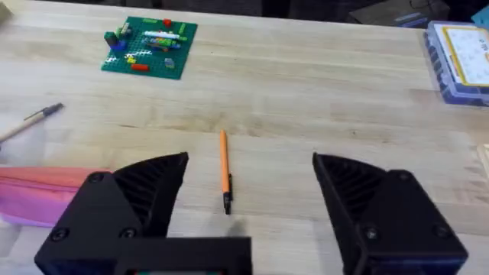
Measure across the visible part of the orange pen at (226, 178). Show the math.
Physical size: about 14.3 cm
Opposite edges: (224, 130), (228, 214)
Size in the image = sqrt((228 - 224)^2 + (214 - 130)^2) = 84 px
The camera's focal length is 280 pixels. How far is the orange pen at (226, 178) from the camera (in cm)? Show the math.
Distance from the camera = focal length * physical size / size in the image = 280 * 14.3 / 84 = 47.7 cm
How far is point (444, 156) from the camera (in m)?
0.48
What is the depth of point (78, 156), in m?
0.47
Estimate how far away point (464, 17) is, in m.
1.90
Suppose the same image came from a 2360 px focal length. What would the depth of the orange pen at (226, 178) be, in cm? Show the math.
Distance from the camera = focal length * physical size / size in the image = 2360 * 14.3 / 84 = 401.8 cm
